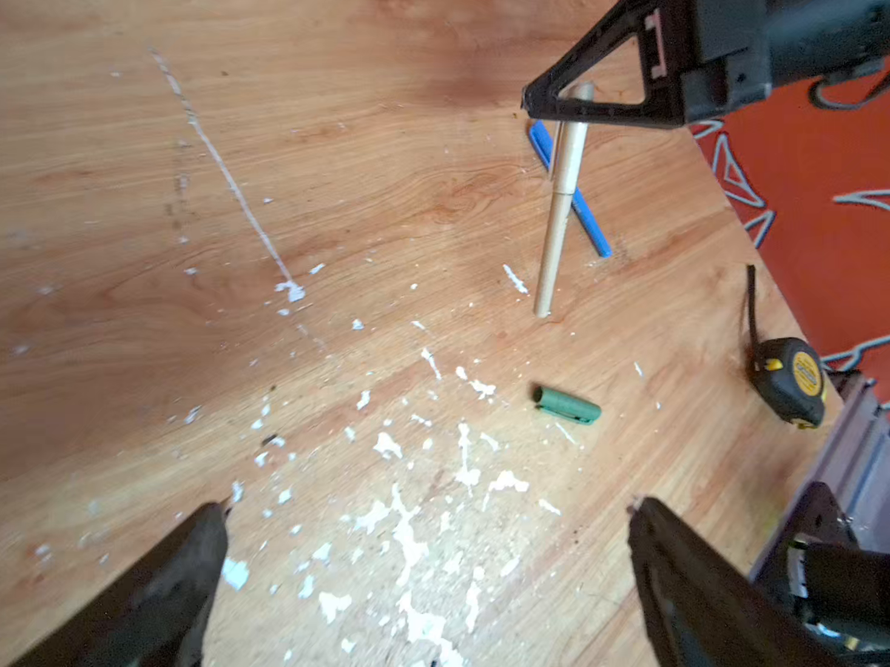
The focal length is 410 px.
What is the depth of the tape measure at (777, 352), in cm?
39.0
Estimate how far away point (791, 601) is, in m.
0.349
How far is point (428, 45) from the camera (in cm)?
37.3
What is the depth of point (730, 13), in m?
0.159
